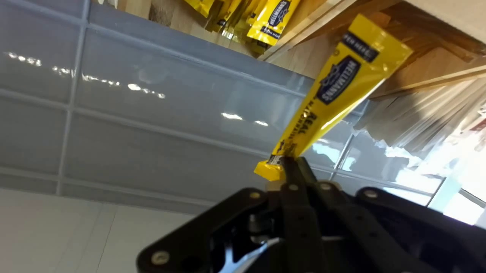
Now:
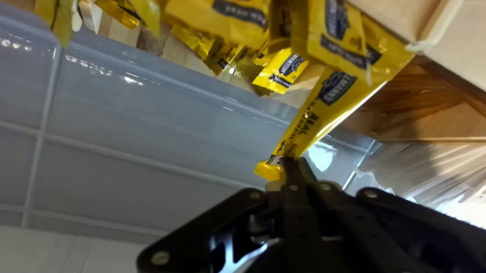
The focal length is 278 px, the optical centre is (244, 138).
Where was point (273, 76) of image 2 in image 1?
[264, 28]
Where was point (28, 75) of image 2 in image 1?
[58, 55]
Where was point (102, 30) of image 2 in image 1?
[120, 4]
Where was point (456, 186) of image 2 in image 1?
[441, 129]
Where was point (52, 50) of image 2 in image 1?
[78, 33]
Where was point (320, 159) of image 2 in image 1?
hidden
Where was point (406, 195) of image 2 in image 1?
[397, 144]
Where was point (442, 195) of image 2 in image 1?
[430, 140]
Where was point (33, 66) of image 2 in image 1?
[62, 47]
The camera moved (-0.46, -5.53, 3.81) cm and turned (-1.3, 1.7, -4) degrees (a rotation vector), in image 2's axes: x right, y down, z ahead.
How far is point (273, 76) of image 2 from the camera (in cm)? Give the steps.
Same point in image 1: (264, 28)
Lens distortion: small
Without the rotation = (264, 28) rotated by (1.3, -1.7, 4) degrees = (264, 22)
Shift in y = 22 - 76 = -54 px
Pixels from centre = 22 - 138 = -116 px
Depth = (focal length * move down - pixels from centre * move ahead) / shift = (278 * (-5.53) - (-116) * 3.81) / (-54) = (-1537.34 - (-441.96)) / (-54) = -1095.38 / (-54) = 20.3 cm
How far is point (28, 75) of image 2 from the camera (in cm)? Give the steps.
Same point in image 1: (58, 55)
Lens distortion: small
Without the rotation = (58, 55) rotated by (1.3, -1.7, 4) degrees = (51, 33)
Shift in y = 33 - 75 = -42 px
Pixels from centre = 33 - 138 = -105 px
Depth = (focal length * move down - pixels from centre * move ahead) / shift = (278 * (-5.53) - (-105) * 3.81) / (-42) = (-1537.34 - (-400.05)) / (-42) = -1137.29 / (-42) = 27.1 cm
